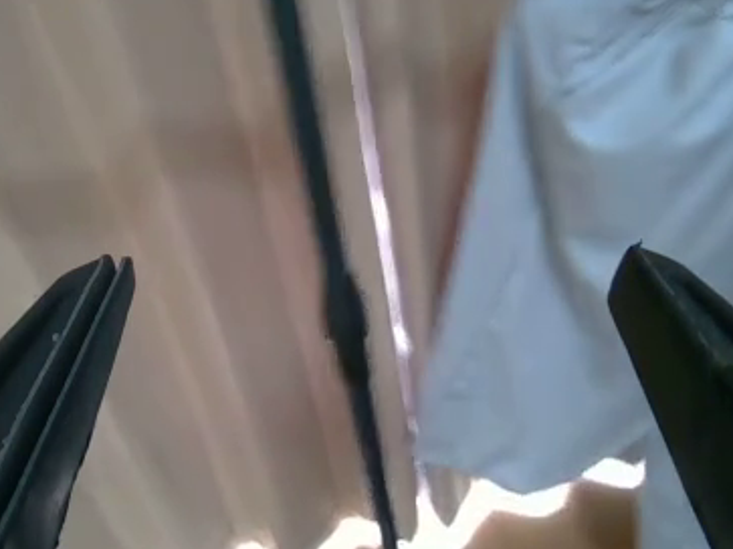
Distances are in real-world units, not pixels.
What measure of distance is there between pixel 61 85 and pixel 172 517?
696mm

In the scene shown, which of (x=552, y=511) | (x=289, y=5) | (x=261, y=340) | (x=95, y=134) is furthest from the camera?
(x=552, y=511)

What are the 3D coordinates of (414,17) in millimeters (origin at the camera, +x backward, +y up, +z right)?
(-645, 246, 44)

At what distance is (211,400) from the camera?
908mm

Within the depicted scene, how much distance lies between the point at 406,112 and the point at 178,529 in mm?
763

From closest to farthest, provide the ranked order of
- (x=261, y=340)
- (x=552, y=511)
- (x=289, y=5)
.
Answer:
(x=289, y=5), (x=261, y=340), (x=552, y=511)

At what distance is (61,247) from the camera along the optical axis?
69.7 centimetres

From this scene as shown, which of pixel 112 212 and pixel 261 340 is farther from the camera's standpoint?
pixel 261 340

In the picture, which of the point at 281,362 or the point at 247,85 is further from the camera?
the point at 281,362

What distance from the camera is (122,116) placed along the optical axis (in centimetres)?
64.1

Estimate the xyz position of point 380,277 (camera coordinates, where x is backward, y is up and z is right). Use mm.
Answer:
(-815, -4, 15)

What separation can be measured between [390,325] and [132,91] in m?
0.423

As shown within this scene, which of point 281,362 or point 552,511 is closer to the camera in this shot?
point 281,362

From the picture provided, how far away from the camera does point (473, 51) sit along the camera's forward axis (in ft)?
2.252

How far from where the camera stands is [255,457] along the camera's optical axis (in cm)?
99.7

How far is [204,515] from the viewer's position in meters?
1.056

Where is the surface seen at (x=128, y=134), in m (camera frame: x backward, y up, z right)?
(-0.653, 0.141, -0.240)

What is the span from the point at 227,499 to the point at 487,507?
457 mm

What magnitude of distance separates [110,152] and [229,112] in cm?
12.9

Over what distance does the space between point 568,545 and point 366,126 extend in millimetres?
819

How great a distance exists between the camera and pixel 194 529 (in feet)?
3.472

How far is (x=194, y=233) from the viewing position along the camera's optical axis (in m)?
0.733

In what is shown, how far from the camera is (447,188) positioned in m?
0.772
